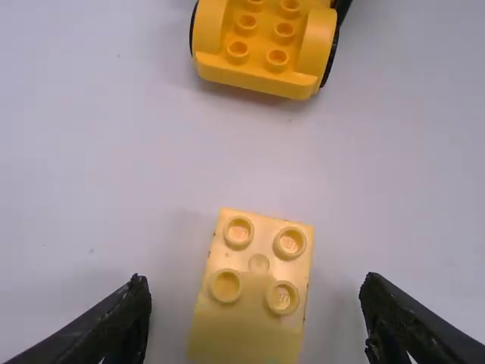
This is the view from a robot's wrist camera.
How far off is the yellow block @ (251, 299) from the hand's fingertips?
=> about 10 millimeters
